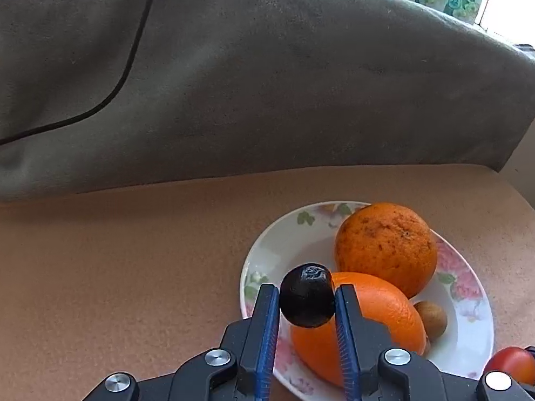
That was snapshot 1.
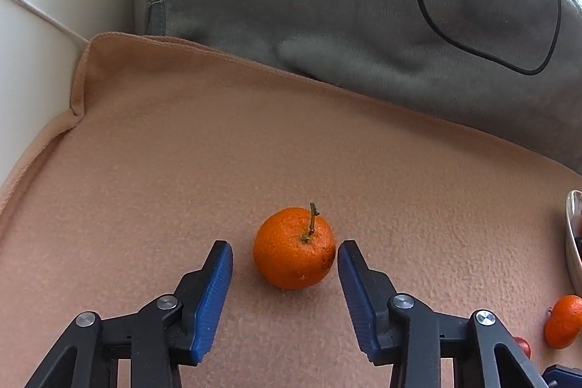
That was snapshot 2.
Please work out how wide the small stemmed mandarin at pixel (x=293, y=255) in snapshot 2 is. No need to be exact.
In reality, the small stemmed mandarin at pixel (x=293, y=255) in snapshot 2 is 36 mm wide.
